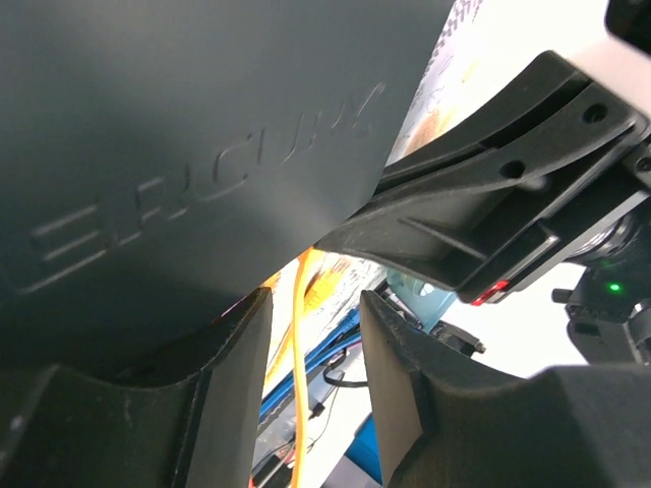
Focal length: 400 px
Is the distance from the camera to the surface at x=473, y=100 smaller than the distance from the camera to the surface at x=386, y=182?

no

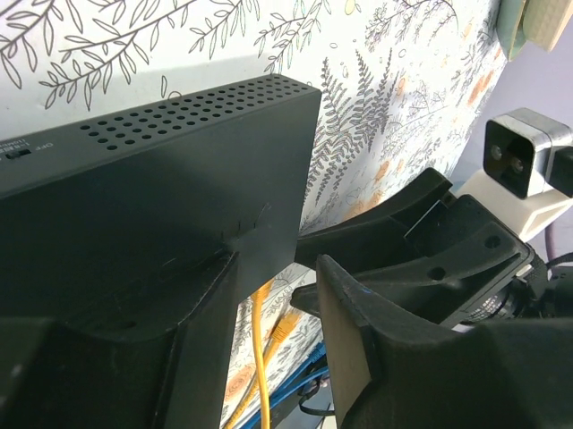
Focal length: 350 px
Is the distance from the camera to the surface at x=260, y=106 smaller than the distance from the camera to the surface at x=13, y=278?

no

